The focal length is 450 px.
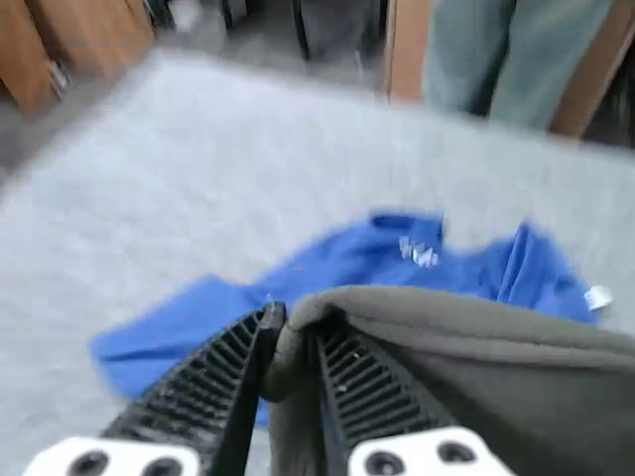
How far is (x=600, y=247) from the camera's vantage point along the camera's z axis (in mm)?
373

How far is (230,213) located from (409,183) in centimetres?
17.1

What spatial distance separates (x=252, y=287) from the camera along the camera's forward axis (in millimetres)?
358

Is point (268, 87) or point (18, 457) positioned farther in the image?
point (268, 87)

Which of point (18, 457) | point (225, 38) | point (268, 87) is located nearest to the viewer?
point (18, 457)

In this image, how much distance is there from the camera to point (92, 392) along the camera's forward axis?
335mm

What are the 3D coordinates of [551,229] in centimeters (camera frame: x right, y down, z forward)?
(20.8, -0.4, 38.6)

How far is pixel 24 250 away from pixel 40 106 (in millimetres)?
1672

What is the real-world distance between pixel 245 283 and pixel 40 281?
181 mm

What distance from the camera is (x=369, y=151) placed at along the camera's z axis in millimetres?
456

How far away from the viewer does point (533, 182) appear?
41.6 cm

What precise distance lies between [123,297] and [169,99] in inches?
9.96

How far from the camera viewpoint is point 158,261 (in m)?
0.397

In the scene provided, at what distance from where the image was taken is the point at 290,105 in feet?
1.648

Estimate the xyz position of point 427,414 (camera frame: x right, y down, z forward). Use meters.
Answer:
(0.023, 0.034, 0.086)

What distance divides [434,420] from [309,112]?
44.4cm

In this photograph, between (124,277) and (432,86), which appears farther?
(432,86)

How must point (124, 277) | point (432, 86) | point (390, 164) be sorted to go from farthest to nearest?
point (432, 86) > point (390, 164) > point (124, 277)

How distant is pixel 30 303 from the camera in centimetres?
38.1

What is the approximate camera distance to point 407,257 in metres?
0.358

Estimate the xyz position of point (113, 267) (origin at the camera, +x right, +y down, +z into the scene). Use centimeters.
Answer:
(-16.9, 2.9, 39.6)

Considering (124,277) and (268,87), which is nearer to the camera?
(124,277)

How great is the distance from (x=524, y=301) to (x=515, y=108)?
72.7 cm
